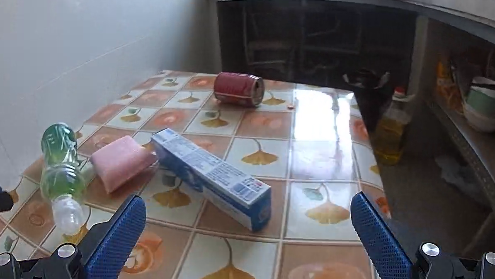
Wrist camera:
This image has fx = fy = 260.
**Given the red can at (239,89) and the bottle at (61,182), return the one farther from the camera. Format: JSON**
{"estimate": "red can"}

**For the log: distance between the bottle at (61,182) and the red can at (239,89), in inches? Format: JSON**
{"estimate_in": 14.4}

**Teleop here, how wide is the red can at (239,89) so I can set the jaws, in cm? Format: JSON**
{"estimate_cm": 6.4}

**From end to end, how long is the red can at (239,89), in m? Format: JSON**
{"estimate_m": 0.107}

